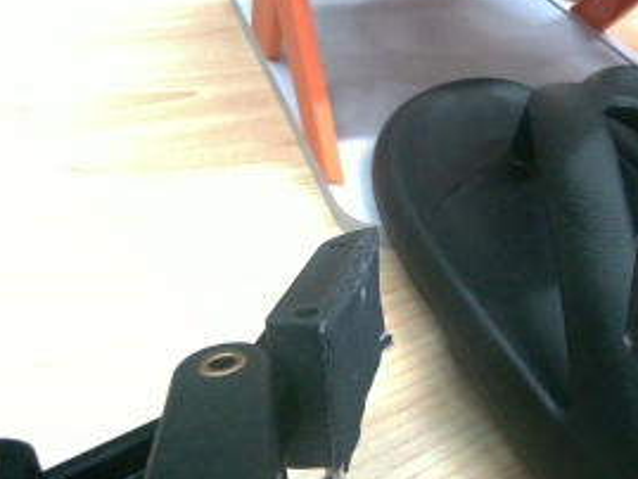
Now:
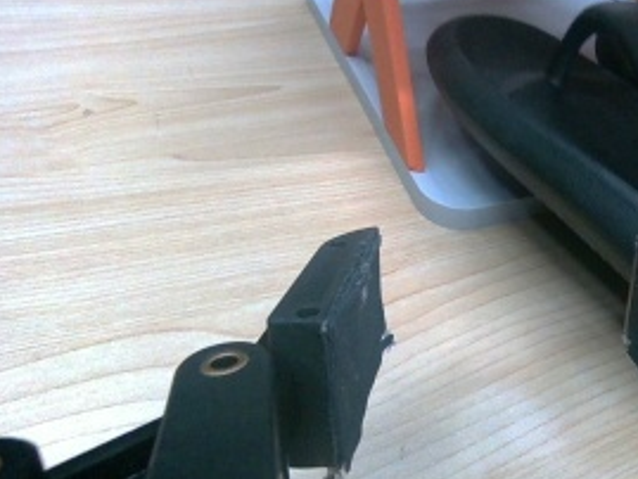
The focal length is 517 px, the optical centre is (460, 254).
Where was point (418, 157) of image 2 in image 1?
[336, 170]
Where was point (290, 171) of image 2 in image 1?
[202, 185]
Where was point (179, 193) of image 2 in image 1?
[75, 210]
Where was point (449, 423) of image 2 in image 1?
[360, 453]
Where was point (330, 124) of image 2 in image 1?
[249, 133]
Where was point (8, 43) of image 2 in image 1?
out of view
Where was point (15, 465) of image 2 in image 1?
on the gripper
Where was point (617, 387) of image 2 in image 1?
hidden
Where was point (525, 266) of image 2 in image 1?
hidden
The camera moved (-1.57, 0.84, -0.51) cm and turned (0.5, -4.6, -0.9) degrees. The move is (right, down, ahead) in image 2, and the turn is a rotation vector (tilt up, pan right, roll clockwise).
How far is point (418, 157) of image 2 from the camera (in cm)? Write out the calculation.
Match in image 1: (336, 170)
Lens distortion: small
Corrected for the turn = (336, 170) rotated by (-0.5, 4.6, 0.9) degrees = (381, 174)
Disparity in x = 381 − 418 = -37 px
Pixels from centre = 381 − 460 = -79 px
Depth = (focal length × move right − pixels from centre × move ahead) ÷ disparity = (517 × (-1.57) − (-79) × (-0.51)) ÷ (-37) = (-811.69 − 40.29) ÷ (-37) = -851.98 ÷ (-37) = 23.0 cm
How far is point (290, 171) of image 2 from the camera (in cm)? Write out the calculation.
Match in image 1: (202, 185)
Lens distortion: small
Corrected for the turn = (202, 185) rotated by (-0.5, 4.6, 0.9) degrees = (253, 188)
Disparity in x = 253 − 290 = -37 px
Pixels from centre = 253 − 460 = -207 px
Depth = (focal length × move right − pixels from centre × move ahead) ÷ disparity = (517 × (-1.57) − (-207) × (-0.51)) ÷ (-37) = (-811.69 − 105.57) ÷ (-37) = -917.26 ÷ (-37) = 24.8 cm
